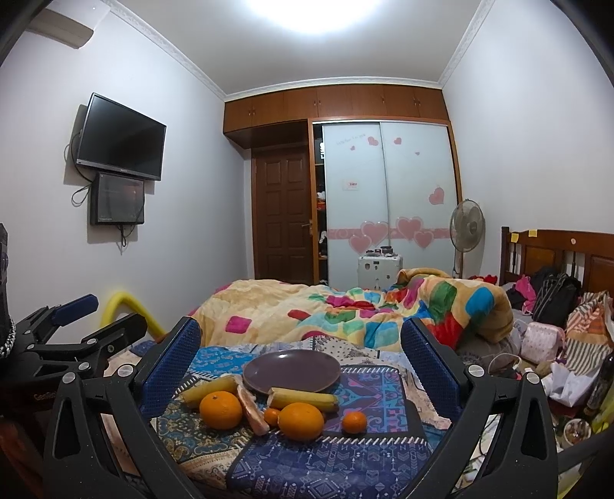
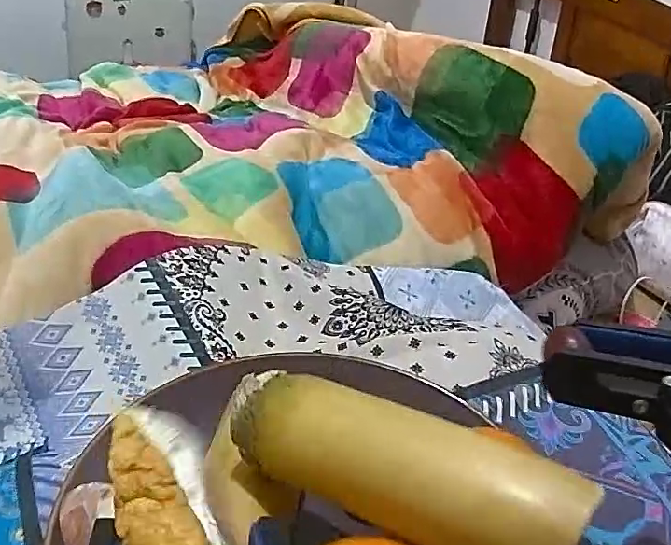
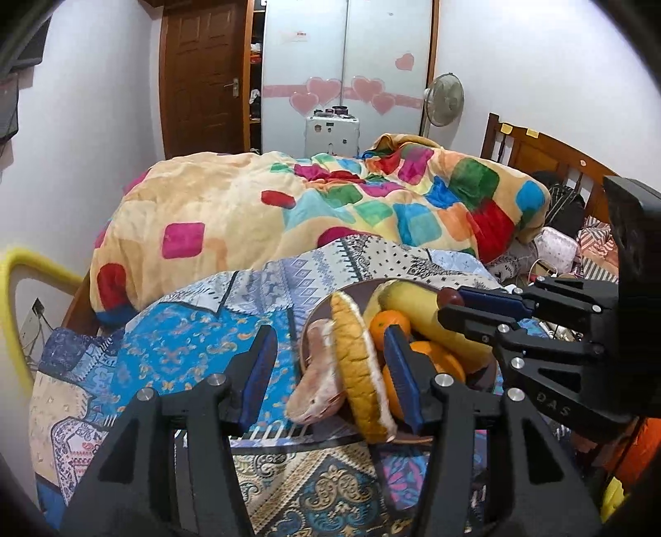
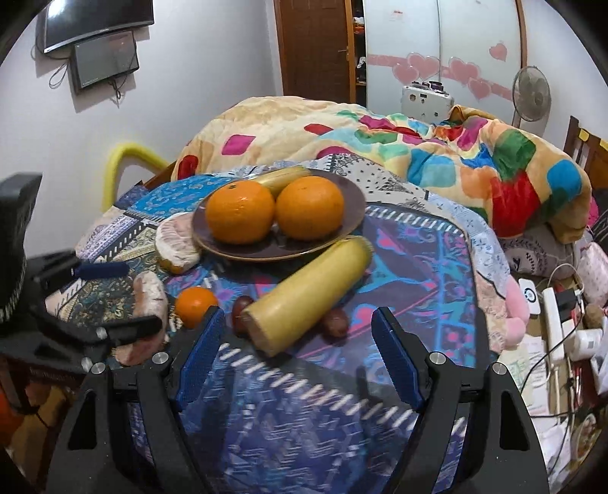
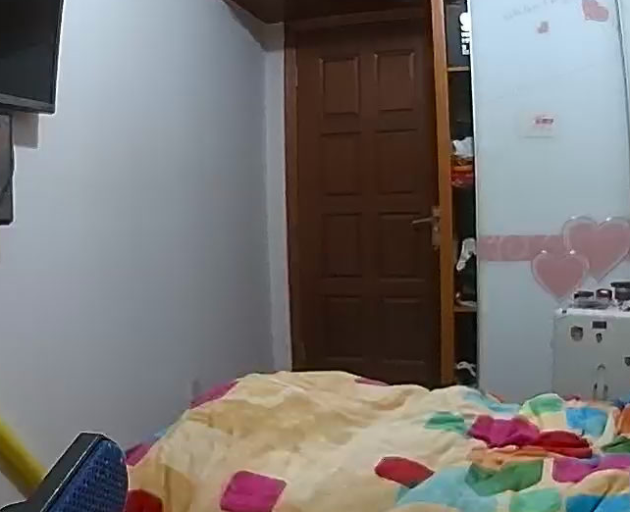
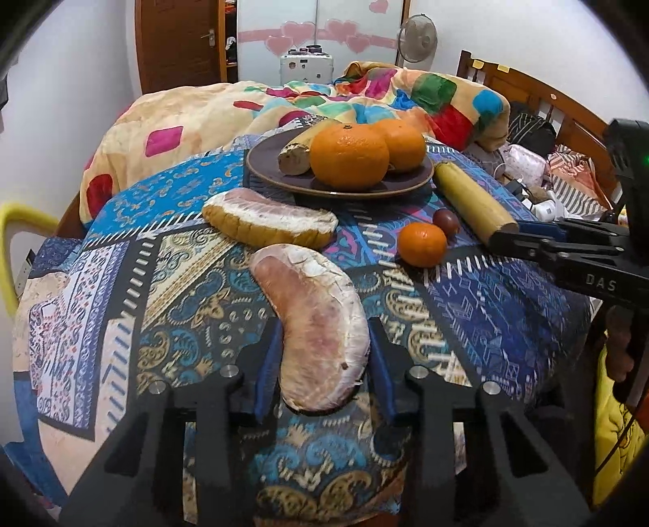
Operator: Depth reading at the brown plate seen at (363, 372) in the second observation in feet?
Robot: 0.9
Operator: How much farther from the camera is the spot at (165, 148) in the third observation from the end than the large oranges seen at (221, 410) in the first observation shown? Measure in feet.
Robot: 3.3
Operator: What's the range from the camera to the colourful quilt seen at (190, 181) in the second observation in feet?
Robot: 1.8
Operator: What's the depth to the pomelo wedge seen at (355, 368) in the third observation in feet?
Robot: 0.5
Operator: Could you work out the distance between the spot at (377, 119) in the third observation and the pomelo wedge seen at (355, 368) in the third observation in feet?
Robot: 7.0
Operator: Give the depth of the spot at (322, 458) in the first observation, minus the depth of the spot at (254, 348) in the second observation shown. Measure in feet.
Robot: -0.5
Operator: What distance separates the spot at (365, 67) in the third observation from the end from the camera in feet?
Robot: 4.7
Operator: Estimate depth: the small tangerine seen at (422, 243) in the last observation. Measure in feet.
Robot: 0.5
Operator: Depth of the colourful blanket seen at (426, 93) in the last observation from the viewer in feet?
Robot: 2.0
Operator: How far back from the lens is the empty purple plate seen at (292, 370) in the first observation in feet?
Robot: 1.5
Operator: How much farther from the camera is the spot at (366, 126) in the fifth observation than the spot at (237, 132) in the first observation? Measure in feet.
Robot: 1.9
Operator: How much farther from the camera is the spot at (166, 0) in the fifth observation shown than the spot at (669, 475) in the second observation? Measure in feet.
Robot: 6.6
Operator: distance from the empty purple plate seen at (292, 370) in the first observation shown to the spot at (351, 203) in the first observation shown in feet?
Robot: 6.6
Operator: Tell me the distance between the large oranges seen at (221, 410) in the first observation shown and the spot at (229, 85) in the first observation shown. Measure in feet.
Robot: 9.5
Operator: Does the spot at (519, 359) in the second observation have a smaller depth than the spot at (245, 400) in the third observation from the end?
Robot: no
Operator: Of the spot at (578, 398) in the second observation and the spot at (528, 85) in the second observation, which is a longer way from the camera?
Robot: spot at (528, 85) in the second observation
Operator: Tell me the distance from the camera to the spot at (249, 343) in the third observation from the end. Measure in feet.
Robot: 0.5
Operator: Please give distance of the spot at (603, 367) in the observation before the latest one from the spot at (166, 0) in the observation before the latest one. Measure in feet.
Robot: 7.0
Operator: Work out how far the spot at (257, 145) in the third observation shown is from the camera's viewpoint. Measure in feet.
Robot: 5.9
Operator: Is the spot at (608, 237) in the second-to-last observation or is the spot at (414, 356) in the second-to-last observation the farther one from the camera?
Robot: spot at (414, 356) in the second-to-last observation
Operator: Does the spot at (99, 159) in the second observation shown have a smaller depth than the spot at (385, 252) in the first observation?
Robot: yes
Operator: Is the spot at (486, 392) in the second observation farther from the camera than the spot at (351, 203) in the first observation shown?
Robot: no
